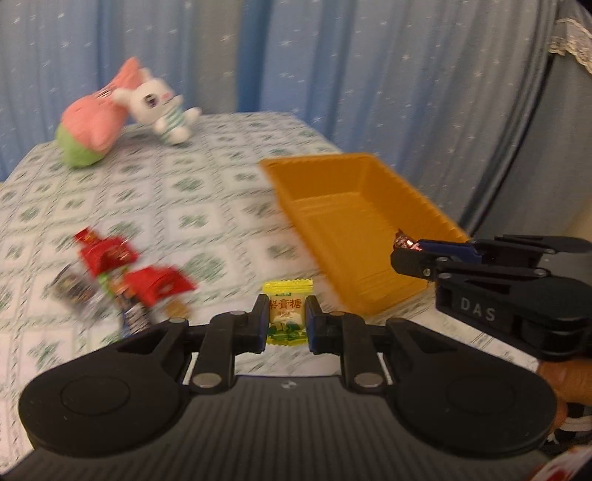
What's the camera's distance to the orange tray @ (373, 185)?
Answer:
44.7cm from the camera.
The surface at (236, 158): how much farther than the patterned tablecloth @ (185, 192)?
Answer:
Roughly 10.0cm.
How long would a straight line from the orange tray @ (373, 185) to the surface at (194, 121) be?
Answer:
About 40.3cm.
Which would the camera see as farther away: the white rabbit plush @ (163, 107) or the yellow wrapped candy @ (287, 313)?
Answer:
The white rabbit plush.
At what distance from the camera does the surface at (260, 43) appear?
Answer:
Estimated at 67.7cm.
Which is nearer in depth, the surface at (56, 175) or the surface at (370, 30)?
Answer:
The surface at (56, 175) sits closer.
How far back from the lens is the surface at (106, 331)?
Answer:
Close to 22.3cm.
